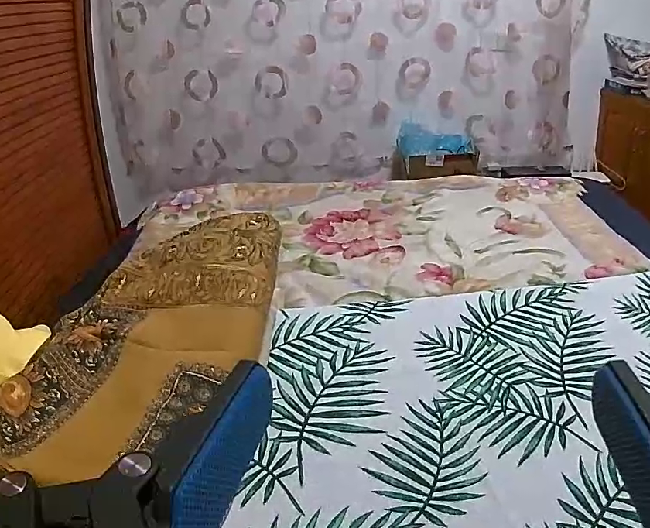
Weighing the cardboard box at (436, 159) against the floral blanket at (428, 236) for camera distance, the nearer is the floral blanket.
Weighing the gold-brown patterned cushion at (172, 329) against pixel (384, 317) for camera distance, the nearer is the gold-brown patterned cushion at (172, 329).
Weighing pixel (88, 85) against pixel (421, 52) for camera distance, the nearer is pixel (88, 85).
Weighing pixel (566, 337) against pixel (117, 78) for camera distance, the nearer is pixel (566, 337).
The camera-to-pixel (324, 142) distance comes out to two hundred eleven centimetres.
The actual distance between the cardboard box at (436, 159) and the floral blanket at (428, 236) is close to eighty-seven centimetres.
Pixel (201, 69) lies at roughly one hundred ninety-four centimetres from the camera.
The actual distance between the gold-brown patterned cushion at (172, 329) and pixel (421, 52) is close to one hundred ninety-one centimetres.
